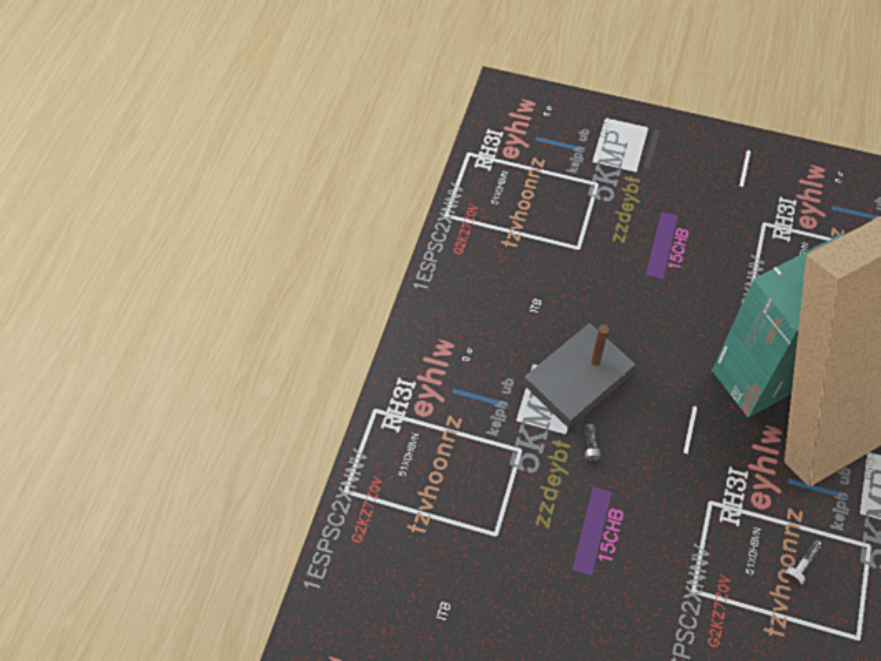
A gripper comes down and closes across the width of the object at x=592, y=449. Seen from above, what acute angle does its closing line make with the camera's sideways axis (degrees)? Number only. 2
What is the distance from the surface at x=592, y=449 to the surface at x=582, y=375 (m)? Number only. 0.063
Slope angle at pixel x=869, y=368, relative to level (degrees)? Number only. 73
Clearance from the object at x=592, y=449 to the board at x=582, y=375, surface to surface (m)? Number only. 0.009
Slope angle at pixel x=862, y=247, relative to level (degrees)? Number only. 17
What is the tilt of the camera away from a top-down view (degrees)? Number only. 29
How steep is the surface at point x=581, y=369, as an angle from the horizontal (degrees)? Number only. 0
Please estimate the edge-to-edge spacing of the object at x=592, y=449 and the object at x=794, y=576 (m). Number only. 0.159
